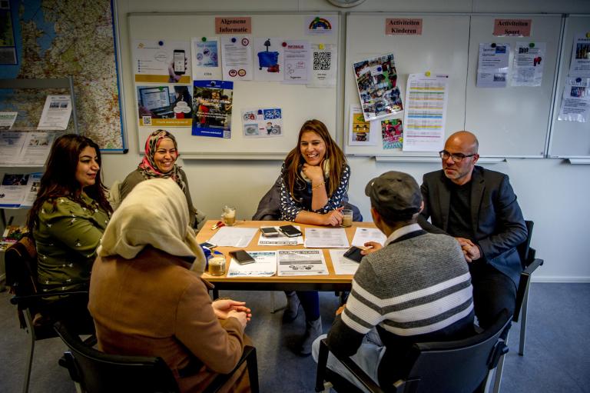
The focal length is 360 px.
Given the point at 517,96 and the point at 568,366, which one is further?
the point at 517,96

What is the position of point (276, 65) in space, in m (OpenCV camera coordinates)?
(-0.15, -1.08, 3.00)

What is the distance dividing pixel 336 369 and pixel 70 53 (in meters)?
3.21

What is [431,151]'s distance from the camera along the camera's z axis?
121 inches

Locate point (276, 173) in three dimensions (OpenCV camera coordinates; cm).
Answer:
(-16, -21, 323)

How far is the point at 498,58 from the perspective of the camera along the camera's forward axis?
2.93m

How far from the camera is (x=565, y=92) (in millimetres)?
2973

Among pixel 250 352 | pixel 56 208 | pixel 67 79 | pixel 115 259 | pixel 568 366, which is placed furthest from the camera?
pixel 67 79

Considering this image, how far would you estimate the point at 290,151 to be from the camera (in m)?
3.07

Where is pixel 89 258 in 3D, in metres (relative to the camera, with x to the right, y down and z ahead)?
(-1.02, 0.31, 1.80)

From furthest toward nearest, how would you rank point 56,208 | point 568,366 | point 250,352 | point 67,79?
point 67,79
point 568,366
point 56,208
point 250,352

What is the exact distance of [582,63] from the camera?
2.92 metres

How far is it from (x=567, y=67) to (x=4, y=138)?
466 centimetres

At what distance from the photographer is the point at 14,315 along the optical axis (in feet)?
8.83

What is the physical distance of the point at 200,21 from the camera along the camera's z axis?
2.96 meters

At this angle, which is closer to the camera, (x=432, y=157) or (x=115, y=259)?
(x=115, y=259)

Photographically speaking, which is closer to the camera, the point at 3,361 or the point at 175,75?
the point at 3,361

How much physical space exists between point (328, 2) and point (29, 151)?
272cm

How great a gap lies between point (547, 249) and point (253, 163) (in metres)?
2.73

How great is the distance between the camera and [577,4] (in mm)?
2854

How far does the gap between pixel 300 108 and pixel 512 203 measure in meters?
1.75

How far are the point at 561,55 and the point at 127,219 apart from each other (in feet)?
11.3

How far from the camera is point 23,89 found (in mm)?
3094
